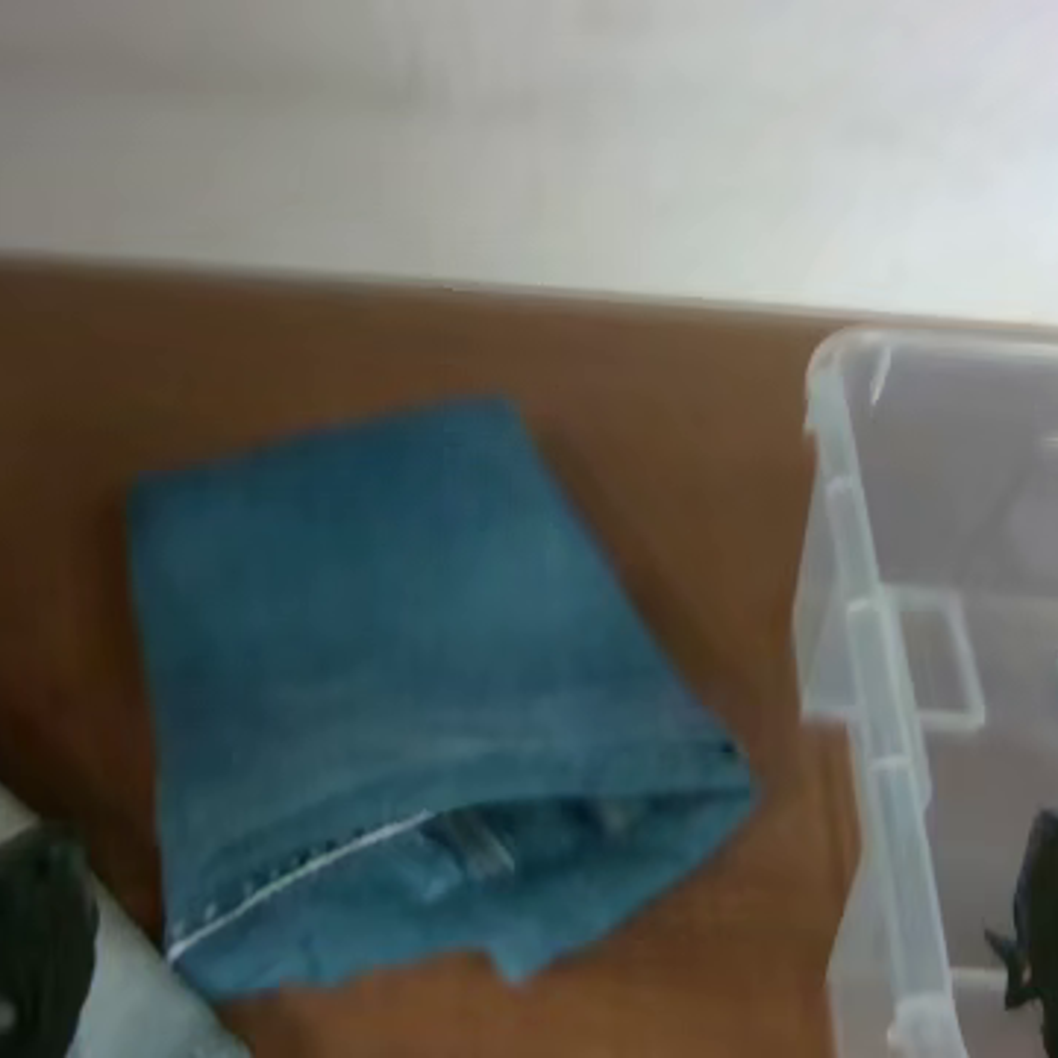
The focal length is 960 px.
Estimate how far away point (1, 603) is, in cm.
43.8
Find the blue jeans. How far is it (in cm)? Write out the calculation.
Location: (454, 777)
Endpoints: (157, 720), (672, 672)
Apparent span = sqrt((672 - 157)^2 + (720 - 672)^2) = 517 px
Real span: about 18.4 cm
Depth = focal length * real span / apparent span = 960 * 18.4 / 517 = 34.2 cm
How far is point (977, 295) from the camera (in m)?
0.602
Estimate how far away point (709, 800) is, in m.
0.340
